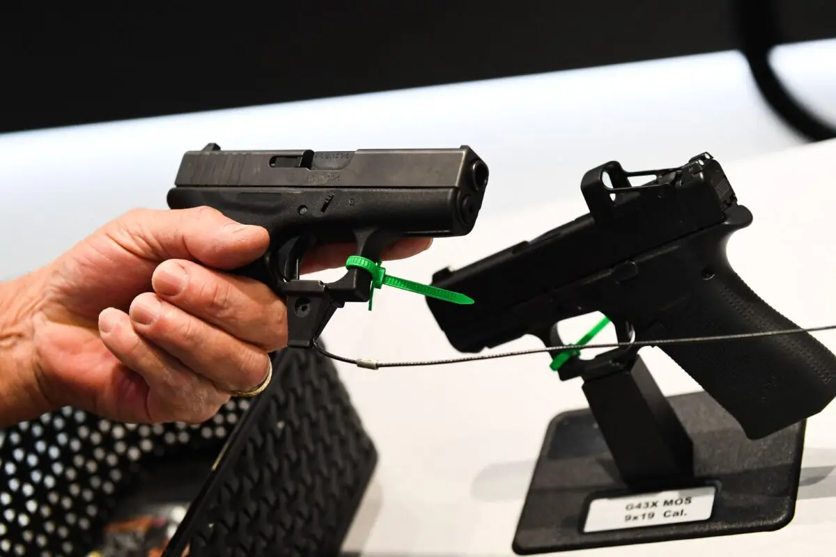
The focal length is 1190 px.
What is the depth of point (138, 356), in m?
0.592
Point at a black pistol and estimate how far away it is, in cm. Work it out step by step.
Location: (331, 212)
Edges: (171, 206), (481, 199)
Size in the image = sqrt((481 - 171)^2 + (206 - 199)^2) = 310 px
Actual size ≈ 15.1 cm
Depth = focal length * actual size / size in the image = 1190 * 15.1 / 310 = 58.0 cm
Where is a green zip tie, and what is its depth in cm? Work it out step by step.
Location: (402, 282)
Edges: (345, 266), (472, 302)
Size in the image = sqrt((472 - 345)^2 + (302 - 266)^2) = 132 px
Actual size ≈ 6.3 cm
Depth = focal length * actual size / size in the image = 1190 * 6.3 / 132 = 56.8 cm
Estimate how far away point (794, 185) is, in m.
0.769
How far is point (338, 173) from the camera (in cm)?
57.4
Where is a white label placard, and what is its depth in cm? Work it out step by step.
Location: (651, 509)
Edges: (586, 519), (712, 500)
Size in the image = sqrt((712 - 586)^2 + (519 - 500)^2) = 127 px
Actual size ≈ 6.7 cm
Depth = focal length * actual size / size in the image = 1190 * 6.7 / 127 = 62.8 cm
